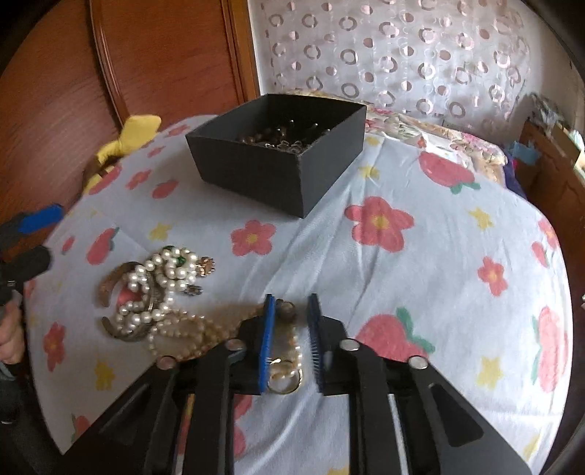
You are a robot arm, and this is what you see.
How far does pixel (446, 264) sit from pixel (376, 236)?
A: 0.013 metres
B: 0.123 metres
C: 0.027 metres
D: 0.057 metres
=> D
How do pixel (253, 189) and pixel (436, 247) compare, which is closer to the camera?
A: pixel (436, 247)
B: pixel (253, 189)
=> A
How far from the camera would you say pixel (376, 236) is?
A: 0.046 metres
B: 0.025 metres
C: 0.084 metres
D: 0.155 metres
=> D
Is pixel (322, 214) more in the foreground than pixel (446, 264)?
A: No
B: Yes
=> A
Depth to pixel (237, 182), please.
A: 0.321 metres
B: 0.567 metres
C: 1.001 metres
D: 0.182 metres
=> D
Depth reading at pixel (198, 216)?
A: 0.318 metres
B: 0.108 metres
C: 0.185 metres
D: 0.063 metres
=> C
